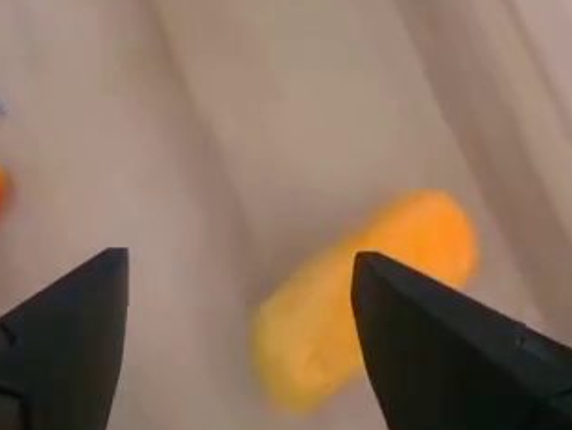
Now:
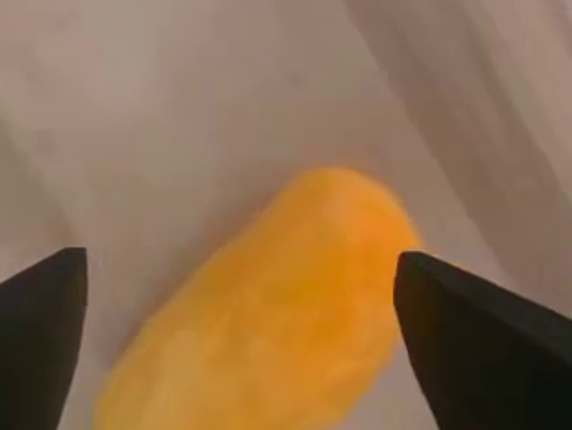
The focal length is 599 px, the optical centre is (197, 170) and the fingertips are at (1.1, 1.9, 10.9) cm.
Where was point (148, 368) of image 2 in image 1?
[290, 302]
